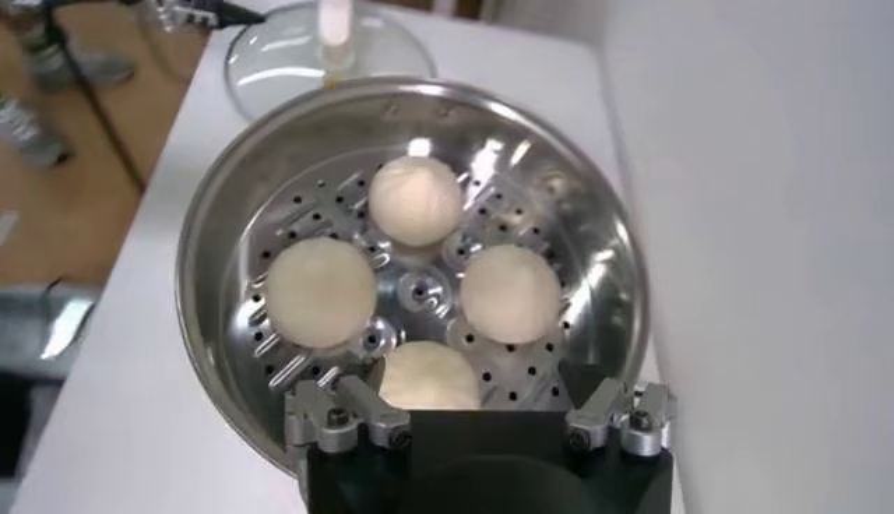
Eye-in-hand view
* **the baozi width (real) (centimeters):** 7.3
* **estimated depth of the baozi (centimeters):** 29.4
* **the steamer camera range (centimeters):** 29.2
